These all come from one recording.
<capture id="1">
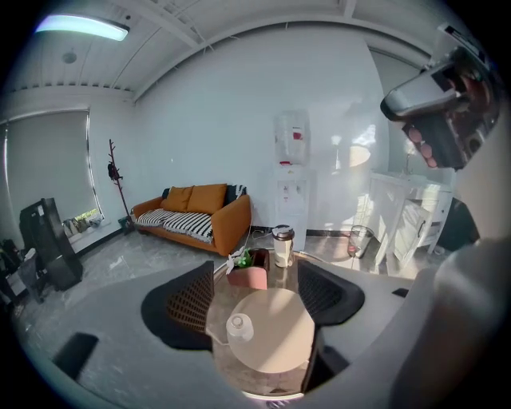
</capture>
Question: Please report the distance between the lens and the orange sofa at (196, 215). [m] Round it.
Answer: 1.3

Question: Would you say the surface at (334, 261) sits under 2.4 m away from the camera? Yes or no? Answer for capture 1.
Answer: Yes.

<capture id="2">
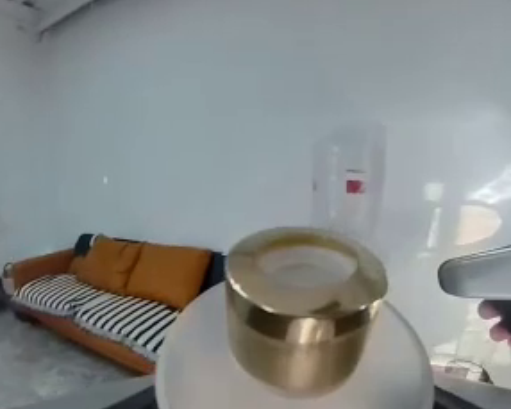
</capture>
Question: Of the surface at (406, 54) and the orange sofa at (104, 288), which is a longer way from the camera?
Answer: orange sofa at (104, 288)

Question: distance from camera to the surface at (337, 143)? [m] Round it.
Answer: 1.2

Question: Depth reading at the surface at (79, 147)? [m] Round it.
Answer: 2.2

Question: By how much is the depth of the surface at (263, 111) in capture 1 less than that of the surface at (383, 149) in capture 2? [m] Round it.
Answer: 0.2

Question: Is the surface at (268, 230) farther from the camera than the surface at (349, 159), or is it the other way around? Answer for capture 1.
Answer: surface at (268, 230)

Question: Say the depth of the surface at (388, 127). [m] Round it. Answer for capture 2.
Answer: 1.3

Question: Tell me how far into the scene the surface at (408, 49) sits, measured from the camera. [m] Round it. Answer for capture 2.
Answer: 1.2

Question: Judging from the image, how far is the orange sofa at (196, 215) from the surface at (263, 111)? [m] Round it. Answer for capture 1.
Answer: 1.4

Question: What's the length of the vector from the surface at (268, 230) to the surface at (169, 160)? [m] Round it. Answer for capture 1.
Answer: 1.9

